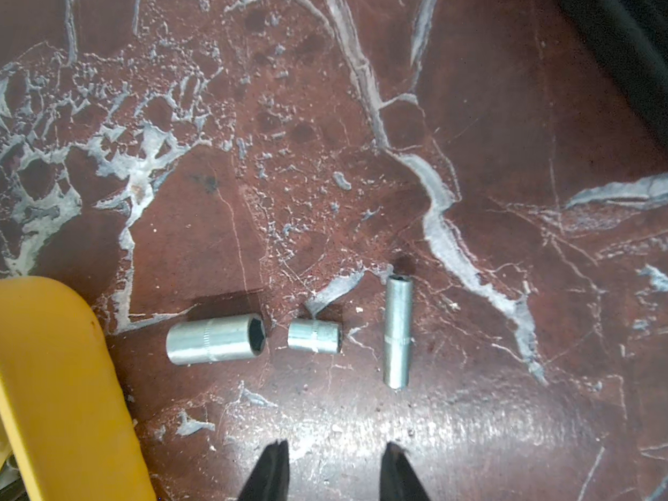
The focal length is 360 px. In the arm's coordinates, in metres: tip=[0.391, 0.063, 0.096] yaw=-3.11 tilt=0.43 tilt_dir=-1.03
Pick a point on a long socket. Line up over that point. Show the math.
Long socket: pixel (400, 284)
Going straight down, the gripper lands at: (369, 350)
Gap right in the image ~ 0.015 m
Gap up in the image ~ 0.033 m
Image right, in the arm's axes = (cos(yaw), sin(yaw)) = (cos(-3.11), sin(-3.11)) = (-1.000, -0.032)
Image up, in the arm's axes = (-sin(yaw), cos(yaw)) = (0.032, -1.000)
Move = gap right * image right + gap up * image up = 0.015 * (-1.000, -0.032) + 0.033 * (0.032, -1.000) = (-0.014, -0.033) m
Target = tip + move = (0.391, 0.063) + (-0.014, -0.033) = (0.377, 0.030) m
Length of the move = sqrt((-0.014)**2 + (-0.033)**2) = 0.036 m
Already lined up (within 0.02 m)? 0.036 >= 0.02, so no
